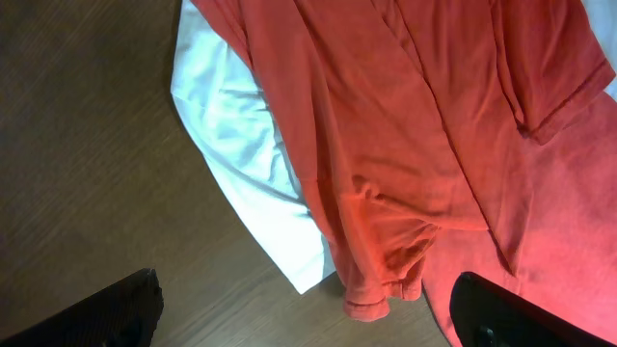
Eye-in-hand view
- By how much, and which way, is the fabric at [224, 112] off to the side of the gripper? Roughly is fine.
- Approximately 7 cm left.
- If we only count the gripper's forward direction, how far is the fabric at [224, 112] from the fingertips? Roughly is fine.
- Roughly 19 cm.
